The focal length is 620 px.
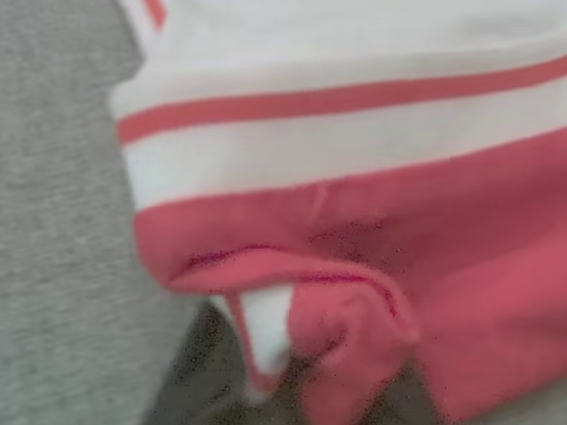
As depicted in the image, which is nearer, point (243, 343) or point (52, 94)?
point (243, 343)

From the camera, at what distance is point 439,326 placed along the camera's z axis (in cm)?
8.9

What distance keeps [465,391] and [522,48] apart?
57 millimetres

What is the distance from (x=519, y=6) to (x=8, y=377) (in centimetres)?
10.5

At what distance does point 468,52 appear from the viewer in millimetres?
100

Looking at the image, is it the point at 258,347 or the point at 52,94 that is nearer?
the point at 258,347

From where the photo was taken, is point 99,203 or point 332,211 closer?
point 332,211

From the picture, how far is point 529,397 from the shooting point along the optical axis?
8.9 centimetres

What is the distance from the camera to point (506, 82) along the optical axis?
0.10 m

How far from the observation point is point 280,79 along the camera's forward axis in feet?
0.30

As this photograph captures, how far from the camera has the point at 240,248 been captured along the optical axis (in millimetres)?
84

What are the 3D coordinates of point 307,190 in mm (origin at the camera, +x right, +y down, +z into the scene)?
(3, -3, 87)

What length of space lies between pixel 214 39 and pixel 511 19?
0.170 ft

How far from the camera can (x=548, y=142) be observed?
0.10 m

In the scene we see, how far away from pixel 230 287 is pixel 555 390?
5.1 centimetres

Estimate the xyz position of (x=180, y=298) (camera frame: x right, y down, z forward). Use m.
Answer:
(-0.016, 0.014, 0.098)

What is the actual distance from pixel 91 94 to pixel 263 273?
66mm

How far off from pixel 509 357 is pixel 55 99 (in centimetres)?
9.7

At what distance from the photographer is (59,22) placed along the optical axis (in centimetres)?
14.1

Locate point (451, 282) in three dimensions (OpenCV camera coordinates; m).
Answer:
(0.026, 0.011, 0.094)

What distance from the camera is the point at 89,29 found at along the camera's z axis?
139mm
